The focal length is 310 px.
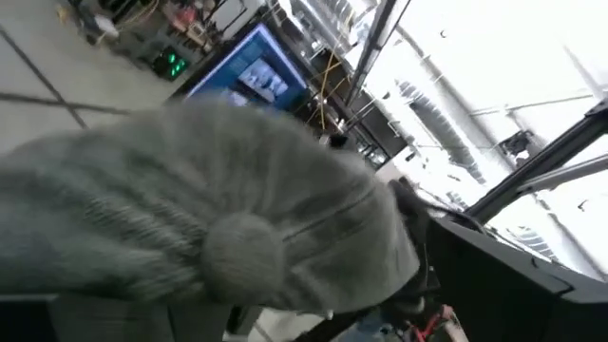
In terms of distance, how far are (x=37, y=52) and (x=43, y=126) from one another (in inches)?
39.59

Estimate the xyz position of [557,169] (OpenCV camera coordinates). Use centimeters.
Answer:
(45.1, -0.8, 54.6)

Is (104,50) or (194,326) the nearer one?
(194,326)

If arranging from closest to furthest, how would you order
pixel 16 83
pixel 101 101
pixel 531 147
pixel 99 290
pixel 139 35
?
pixel 99 290 < pixel 16 83 < pixel 101 101 < pixel 531 147 < pixel 139 35

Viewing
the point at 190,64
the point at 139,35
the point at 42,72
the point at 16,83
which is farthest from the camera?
the point at 190,64

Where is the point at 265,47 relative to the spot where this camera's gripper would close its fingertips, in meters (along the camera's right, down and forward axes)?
(-0.155, -0.465, 0.975)

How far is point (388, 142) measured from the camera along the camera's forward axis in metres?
5.255

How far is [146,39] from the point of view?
4270 mm

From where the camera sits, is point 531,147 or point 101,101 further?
point 531,147

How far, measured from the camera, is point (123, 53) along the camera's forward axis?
4191mm

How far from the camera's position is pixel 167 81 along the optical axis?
4955mm

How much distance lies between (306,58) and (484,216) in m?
5.161

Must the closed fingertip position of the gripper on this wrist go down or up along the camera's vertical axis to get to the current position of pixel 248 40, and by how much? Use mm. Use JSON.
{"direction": "up", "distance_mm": 454}

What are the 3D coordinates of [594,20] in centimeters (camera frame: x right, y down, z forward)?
(210.6, -112.4, 223.3)

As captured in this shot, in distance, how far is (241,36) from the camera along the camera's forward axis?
0.978m

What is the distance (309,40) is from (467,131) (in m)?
2.965

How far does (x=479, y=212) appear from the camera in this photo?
59.8 centimetres

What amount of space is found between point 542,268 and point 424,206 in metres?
0.242

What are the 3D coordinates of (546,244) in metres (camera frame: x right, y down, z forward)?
(3.329, 0.977, 4.208)

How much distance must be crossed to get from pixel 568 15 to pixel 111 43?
4866 millimetres

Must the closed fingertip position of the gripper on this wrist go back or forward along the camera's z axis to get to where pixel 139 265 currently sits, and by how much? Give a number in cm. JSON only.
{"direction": "back", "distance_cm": 4.4}

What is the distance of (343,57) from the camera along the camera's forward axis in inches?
203.47

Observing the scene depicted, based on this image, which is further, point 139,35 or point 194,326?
point 139,35

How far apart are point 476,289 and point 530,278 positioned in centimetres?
1.9

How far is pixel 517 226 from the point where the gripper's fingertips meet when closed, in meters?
5.311

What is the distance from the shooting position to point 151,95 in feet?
13.286

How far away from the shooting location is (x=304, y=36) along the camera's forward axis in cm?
527.7
